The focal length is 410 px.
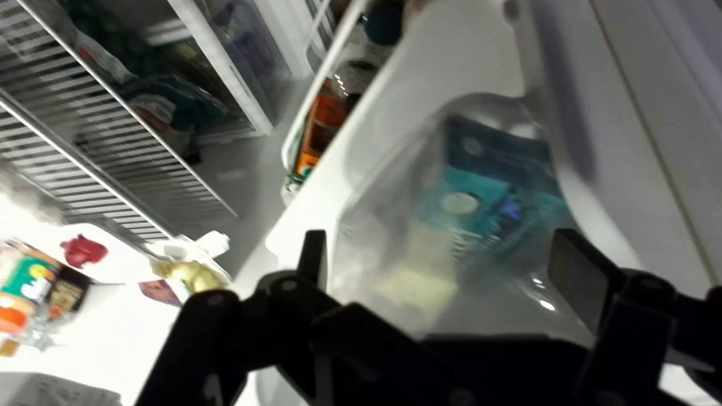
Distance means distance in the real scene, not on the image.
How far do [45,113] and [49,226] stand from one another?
337 millimetres

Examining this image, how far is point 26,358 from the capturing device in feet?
2.996

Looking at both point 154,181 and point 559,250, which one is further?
point 154,181

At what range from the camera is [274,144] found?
3.781ft

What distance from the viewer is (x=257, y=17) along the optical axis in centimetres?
112.5

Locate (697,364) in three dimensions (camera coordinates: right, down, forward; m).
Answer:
(0.092, 0.044, 0.114)

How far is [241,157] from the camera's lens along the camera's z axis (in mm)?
1163

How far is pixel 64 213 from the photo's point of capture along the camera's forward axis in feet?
2.367

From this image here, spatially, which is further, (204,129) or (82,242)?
(204,129)

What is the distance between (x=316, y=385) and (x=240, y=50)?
1093 mm

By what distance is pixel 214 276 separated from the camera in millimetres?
885

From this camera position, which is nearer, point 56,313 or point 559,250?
point 559,250

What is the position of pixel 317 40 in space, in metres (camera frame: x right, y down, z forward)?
(-0.133, -0.475, 1.203)

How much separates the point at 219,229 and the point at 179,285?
20.1cm

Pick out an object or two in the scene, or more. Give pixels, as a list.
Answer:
- teal box [496, 186]
- clear bin [364, 242]

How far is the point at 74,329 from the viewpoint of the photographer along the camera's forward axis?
97.0 centimetres

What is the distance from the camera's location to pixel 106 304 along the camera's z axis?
99.0 centimetres

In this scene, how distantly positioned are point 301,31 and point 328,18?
3.40 inches
